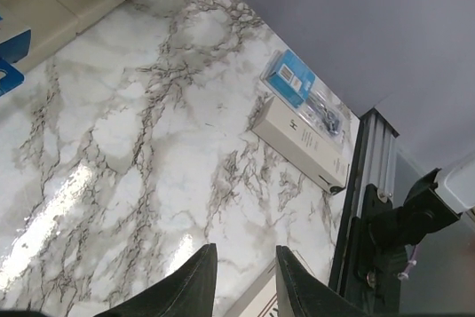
Which way must you shift to be aligned with the white box seen at <279, 125>: left or right?
Answer: Easy: right.
From the fingertips, how far forward (along the gripper axis) is the white box seen at <279, 125>?
Answer: Still 32.1 cm.
